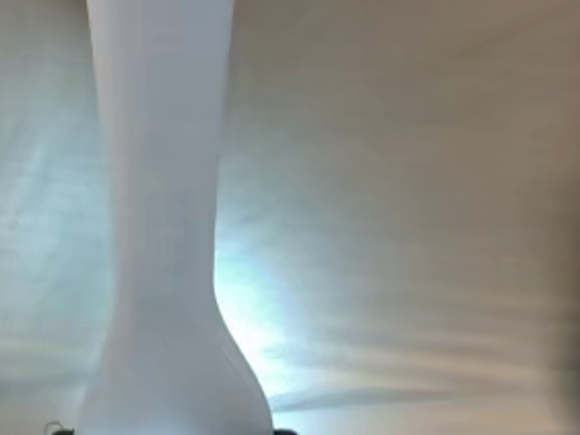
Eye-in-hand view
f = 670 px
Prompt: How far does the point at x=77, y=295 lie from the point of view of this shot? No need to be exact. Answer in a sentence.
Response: Along the camera's viewing axis, the point at x=77, y=295 is 8 inches out.

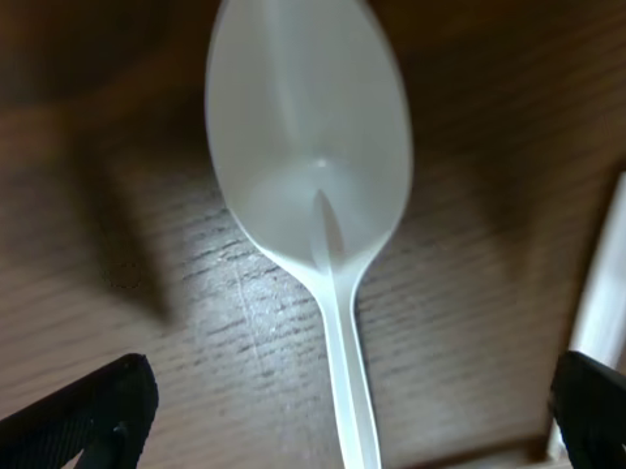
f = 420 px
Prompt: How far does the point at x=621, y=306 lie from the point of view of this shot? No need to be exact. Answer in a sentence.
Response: Along the camera's viewing axis, the point at x=621, y=306 is 4 inches out.

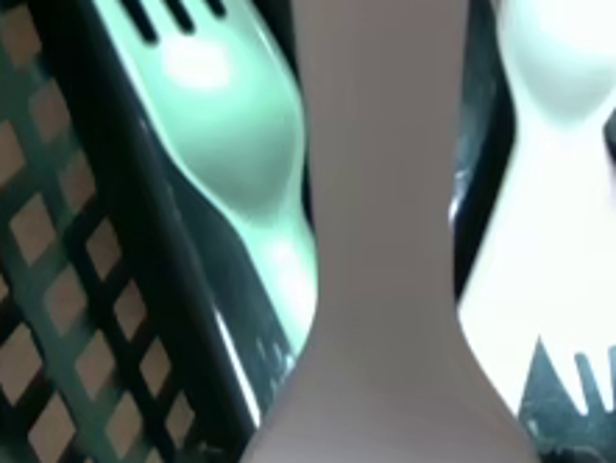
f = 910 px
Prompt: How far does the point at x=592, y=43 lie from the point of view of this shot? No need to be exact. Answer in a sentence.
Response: Along the camera's viewing axis, the point at x=592, y=43 is 5 inches out.

